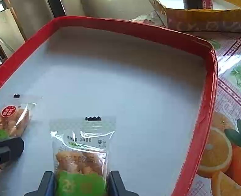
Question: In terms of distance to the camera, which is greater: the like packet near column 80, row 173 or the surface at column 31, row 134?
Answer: the surface at column 31, row 134

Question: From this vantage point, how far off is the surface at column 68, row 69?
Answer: 199 mm

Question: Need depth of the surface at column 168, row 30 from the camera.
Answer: 187 mm

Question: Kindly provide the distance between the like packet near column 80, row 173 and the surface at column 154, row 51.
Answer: 146 mm

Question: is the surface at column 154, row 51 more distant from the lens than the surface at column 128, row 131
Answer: yes

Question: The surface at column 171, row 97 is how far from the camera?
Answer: 162 mm

